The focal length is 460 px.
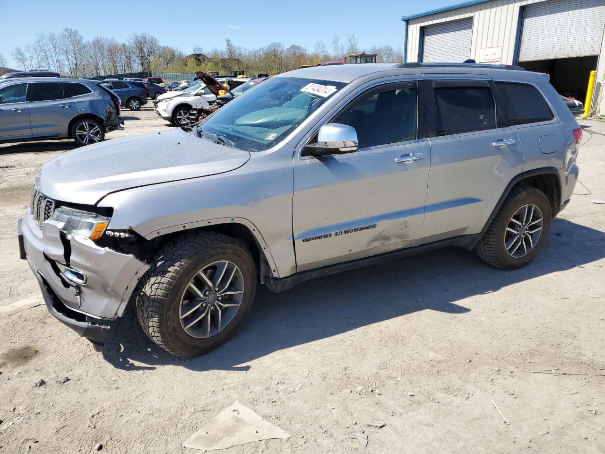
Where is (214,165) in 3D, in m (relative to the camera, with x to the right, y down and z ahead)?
(-0.57, -0.40, 3.03)

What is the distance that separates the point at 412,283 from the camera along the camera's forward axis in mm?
4332

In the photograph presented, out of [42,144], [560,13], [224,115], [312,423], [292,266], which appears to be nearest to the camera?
[312,423]

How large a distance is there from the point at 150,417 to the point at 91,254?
3.28ft

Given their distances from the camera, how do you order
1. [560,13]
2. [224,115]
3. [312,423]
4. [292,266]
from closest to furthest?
[312,423], [292,266], [224,115], [560,13]

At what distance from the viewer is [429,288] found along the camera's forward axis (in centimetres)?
424

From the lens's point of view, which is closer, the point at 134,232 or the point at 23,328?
the point at 134,232

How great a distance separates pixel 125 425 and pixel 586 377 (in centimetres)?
290

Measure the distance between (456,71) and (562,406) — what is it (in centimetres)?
272

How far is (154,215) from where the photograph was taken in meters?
2.74

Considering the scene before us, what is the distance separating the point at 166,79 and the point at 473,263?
79.7m

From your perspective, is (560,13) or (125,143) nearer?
(125,143)

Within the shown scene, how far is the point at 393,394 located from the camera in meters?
2.87

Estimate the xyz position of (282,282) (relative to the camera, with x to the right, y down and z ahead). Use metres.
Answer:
(-0.15, 0.40, 3.37)

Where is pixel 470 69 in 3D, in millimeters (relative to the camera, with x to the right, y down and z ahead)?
(1486, -1394, 4109)

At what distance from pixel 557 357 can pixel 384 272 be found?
1.69 m

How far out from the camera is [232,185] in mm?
2975

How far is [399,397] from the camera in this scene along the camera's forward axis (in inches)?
112

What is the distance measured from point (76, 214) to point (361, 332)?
215 cm

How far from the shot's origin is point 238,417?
2668 mm

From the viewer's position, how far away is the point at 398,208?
144 inches

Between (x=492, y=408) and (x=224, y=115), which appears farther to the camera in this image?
(x=224, y=115)

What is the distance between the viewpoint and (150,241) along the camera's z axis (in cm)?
301
